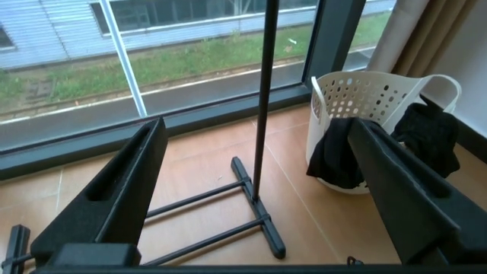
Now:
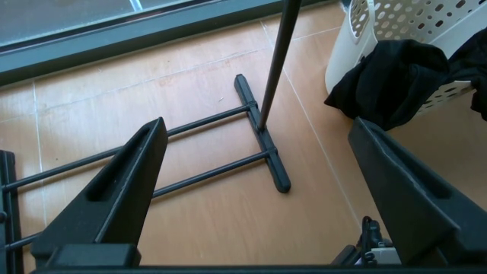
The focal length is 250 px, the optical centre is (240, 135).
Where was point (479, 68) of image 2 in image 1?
[408, 134]
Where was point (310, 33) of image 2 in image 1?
[290, 126]
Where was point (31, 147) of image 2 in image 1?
[48, 223]
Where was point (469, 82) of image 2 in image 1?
[404, 143]
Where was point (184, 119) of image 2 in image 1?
[188, 194]
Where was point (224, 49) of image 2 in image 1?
[221, 139]
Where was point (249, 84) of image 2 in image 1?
[244, 164]
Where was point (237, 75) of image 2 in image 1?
[233, 158]
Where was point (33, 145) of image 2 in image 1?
[50, 221]
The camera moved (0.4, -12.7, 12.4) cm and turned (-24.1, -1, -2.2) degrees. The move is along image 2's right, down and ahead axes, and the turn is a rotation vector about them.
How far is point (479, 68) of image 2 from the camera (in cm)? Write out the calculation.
Same point in image 1: (408, 134)
Lens distortion: small
Corrected for the turn = (408, 134) rotated by (24.1, 1, 2.2) degrees = (432, 29)
Shift in x = 432 - 479 = -47 px
Pixels from centre = 432 - 240 = 192 px
Depth = (focal length × move right - pixels from centre × move ahead) / shift = (250 × 0.4 - 192 × 12.4) / (-47) = (100 - 2380.8) / (-47) = -2280.8 / (-47) = 48.5 cm
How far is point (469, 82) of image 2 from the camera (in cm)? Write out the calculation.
Same point in image 1: (404, 143)
Lens distortion: too large to triangulate
Estimated depth ≈ 48.9 cm
